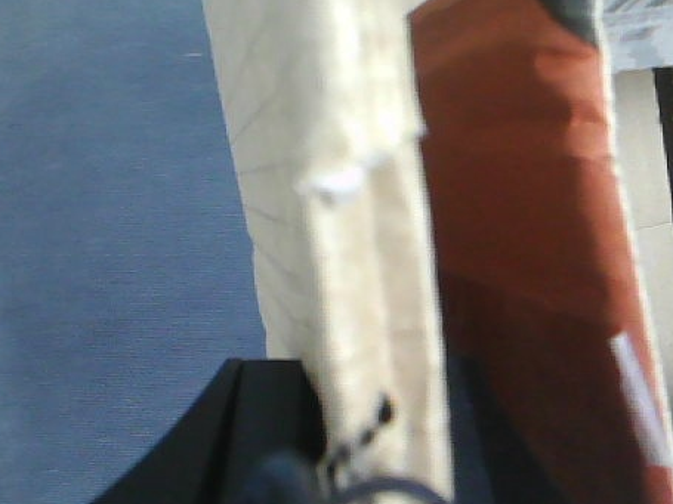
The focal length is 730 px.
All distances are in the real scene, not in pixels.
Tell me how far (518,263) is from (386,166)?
0.224 ft

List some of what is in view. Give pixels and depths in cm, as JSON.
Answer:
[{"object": "brown cardboard box wall", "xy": [327, 98], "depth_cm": 6.9}]

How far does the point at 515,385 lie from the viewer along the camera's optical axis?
144 mm

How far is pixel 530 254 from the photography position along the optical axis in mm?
130

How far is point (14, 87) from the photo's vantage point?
1.570 ft

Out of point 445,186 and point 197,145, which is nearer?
point 445,186

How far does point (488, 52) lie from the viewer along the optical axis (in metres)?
0.131

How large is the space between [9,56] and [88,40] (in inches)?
2.02

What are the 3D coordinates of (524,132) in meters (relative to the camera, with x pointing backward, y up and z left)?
(-0.127, 0.021, -0.033)

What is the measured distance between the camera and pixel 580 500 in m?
0.130

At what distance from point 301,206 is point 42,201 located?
0.423 m

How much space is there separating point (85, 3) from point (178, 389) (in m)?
0.272

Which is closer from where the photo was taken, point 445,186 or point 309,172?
point 309,172

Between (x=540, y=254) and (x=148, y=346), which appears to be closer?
(x=540, y=254)

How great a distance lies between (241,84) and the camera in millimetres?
139

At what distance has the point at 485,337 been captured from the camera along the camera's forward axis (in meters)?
0.157

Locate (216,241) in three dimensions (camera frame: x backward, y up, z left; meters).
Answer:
(-0.463, 0.007, 0.076)

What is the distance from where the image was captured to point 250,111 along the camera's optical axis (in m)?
0.133
